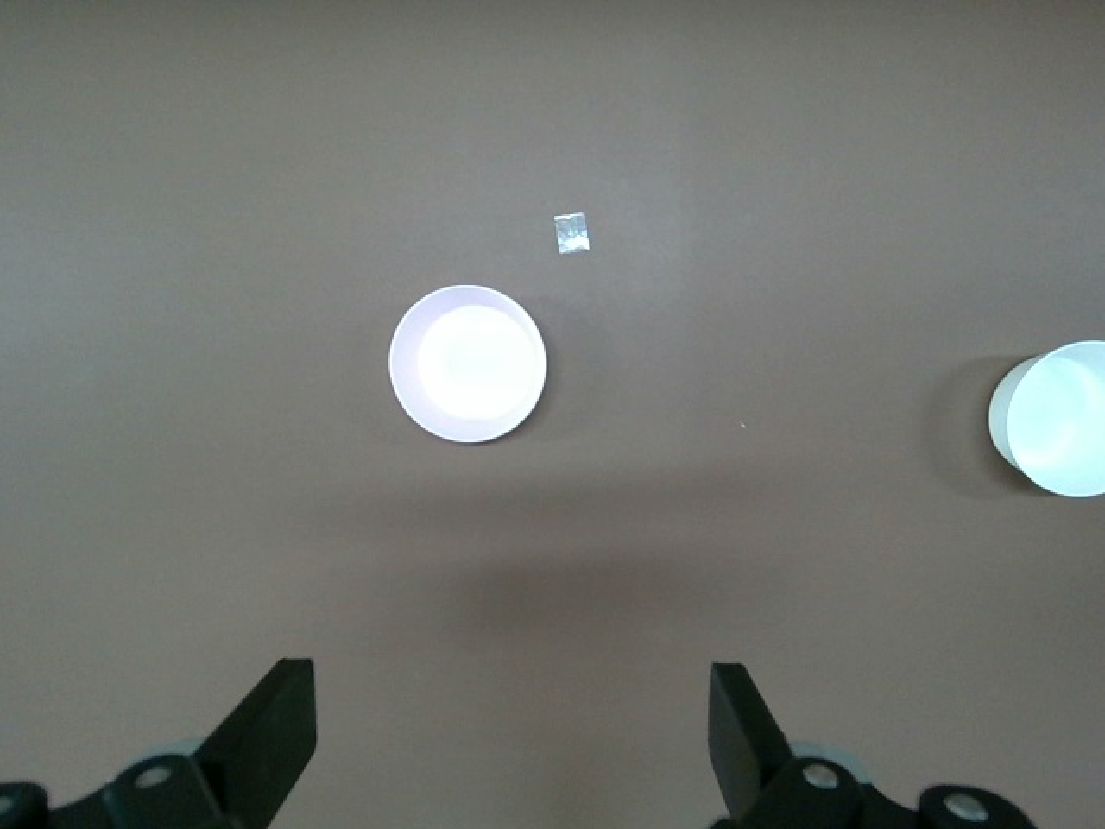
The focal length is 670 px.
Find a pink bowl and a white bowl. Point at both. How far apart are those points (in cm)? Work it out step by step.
Pink bowl: at (468, 365), depth ≈ 54.9 cm
White bowl: at (1055, 418), depth ≈ 54.1 cm
Gap in the image plane ≈ 48.2 cm
Depth gap = 54.9 − 54.1 = 0.8 cm
Distance = √(gap in the image plane² + depth gap²) = √(48.2² + 0.8²) = 48.2 cm
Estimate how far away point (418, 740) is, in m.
0.598
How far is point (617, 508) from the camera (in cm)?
56.5
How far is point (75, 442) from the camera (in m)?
0.568
